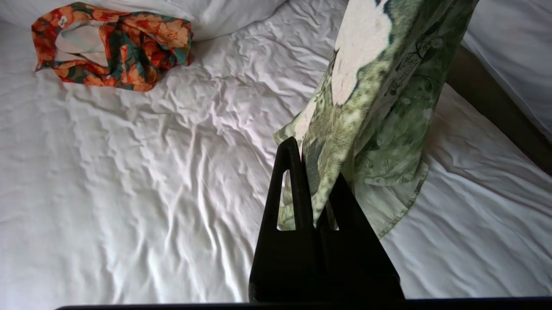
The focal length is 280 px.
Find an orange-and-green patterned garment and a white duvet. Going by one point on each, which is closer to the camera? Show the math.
Orange-and-green patterned garment: pixel (144, 37), depth ≈ 73.7 cm
White duvet: pixel (136, 168), depth ≈ 63.9 cm
Comparison: 63.9 < 73.7
Closer: white duvet
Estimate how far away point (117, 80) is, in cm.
75.3
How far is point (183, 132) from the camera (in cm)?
69.0
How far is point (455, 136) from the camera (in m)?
0.659
